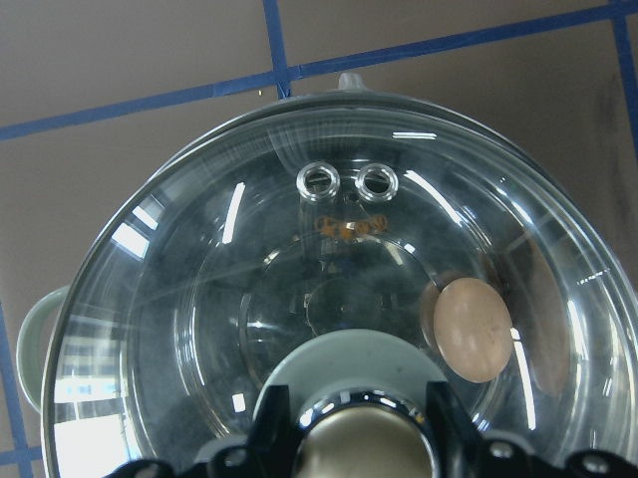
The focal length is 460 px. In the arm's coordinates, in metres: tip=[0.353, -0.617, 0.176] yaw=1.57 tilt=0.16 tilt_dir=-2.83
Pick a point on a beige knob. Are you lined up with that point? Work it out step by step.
Beige knob: pixel (361, 442)
Spot straight below the gripper: (356, 408)
Gap right in the image: about 0.001 m
Gap up in the image: about 0.000 m
Image right, in the arm's axes = (cos(yaw), sin(yaw)) = (cos(1.57), sin(1.57)) = (0.001, 1.000)
Image up, in the arm's axes = (-sin(yaw), cos(yaw)) = (-1.000, 0.001)
Move = gap right * image right + gap up * image up = 0.001 * (0.001, 1.000) + 0.000 * (-1.000, 0.001) = (0.000, 0.001) m
Goal = tip + move = (0.353, -0.617) + (0.000, 0.001) = (0.353, -0.616) m
Length of the move = sqrt(0.000^2 + 0.001^2) = 0.001 m
Lined up (within 0.02 m)? 0.001 < 0.02, so yes
